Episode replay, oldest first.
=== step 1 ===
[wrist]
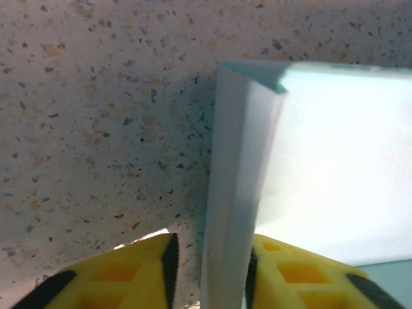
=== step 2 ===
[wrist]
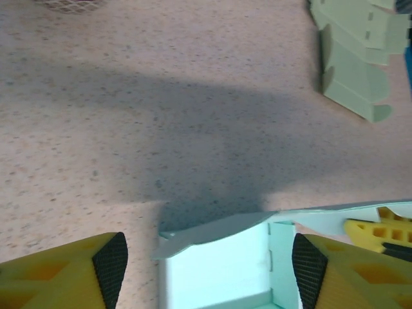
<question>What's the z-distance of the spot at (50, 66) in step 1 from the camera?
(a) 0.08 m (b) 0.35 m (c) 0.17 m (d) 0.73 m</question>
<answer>a</answer>
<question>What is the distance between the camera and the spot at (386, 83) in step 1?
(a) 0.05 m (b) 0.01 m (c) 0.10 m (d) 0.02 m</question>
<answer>c</answer>
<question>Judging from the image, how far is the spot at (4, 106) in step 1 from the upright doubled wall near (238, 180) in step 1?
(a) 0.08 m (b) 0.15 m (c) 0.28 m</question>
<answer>a</answer>
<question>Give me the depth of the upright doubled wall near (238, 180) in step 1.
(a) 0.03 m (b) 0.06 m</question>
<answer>b</answer>
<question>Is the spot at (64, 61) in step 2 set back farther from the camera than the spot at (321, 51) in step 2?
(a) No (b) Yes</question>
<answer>a</answer>
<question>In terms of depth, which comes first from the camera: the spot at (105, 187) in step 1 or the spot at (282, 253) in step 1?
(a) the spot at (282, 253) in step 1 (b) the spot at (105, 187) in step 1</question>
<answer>a</answer>
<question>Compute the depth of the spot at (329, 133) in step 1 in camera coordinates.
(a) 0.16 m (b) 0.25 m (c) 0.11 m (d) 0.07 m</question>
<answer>c</answer>
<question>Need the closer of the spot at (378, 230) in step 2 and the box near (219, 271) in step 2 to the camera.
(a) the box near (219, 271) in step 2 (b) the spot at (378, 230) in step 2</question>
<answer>b</answer>
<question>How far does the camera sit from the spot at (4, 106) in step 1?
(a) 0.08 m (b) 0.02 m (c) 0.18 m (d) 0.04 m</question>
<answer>a</answer>
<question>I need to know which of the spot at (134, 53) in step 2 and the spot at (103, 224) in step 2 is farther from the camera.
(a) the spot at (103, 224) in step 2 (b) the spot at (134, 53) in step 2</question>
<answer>b</answer>
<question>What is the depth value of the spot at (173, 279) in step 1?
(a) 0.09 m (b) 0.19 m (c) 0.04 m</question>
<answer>a</answer>
